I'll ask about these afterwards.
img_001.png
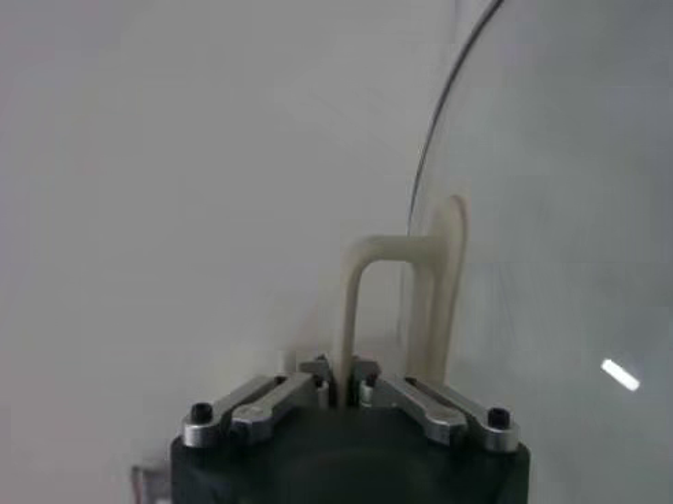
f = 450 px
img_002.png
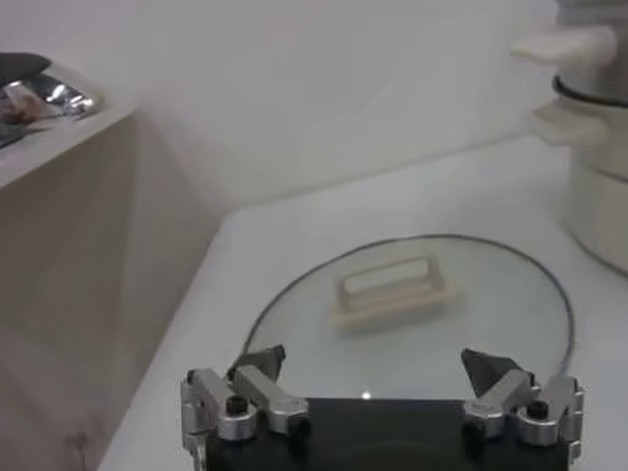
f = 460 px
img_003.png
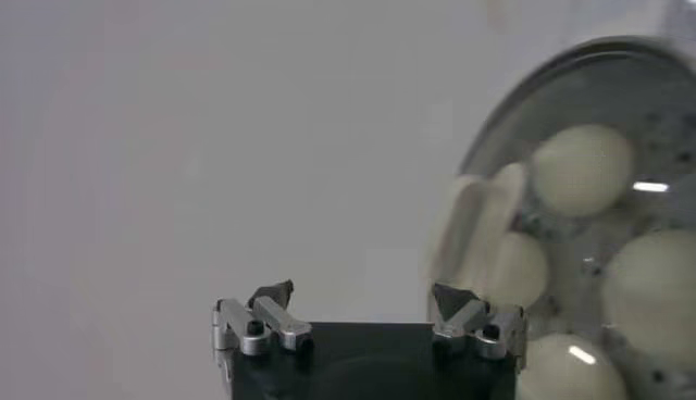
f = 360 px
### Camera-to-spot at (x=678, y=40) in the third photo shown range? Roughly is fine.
About 17 inches from the camera.

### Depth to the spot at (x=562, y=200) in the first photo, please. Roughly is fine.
The spot at (x=562, y=200) in the first photo sits about 12 inches away.

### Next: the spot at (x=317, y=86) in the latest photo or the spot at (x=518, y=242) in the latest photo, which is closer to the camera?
The spot at (x=518, y=242) in the latest photo.

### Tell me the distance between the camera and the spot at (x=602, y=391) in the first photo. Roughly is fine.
About 10 inches.

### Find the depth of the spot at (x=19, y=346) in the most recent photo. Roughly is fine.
The spot at (x=19, y=346) in the most recent photo sits about 21 inches away.

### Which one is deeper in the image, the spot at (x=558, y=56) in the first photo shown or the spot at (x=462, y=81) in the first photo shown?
The spot at (x=462, y=81) in the first photo shown, it's more distant.

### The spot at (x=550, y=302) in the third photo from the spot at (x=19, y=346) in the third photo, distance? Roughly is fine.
Roughly 29 inches.

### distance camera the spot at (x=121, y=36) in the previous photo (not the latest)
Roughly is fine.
Around 26 inches.

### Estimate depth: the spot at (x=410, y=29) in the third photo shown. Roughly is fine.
Roughly 21 inches from the viewpoint.

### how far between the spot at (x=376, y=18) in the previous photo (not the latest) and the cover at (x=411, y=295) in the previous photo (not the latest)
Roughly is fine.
Best guess: 17 inches.

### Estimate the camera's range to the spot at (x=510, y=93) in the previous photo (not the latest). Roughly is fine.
25 inches, roughly.

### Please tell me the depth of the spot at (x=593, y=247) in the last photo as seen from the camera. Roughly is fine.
Around 11 inches.

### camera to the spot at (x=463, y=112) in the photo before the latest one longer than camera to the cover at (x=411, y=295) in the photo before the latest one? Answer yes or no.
Yes.

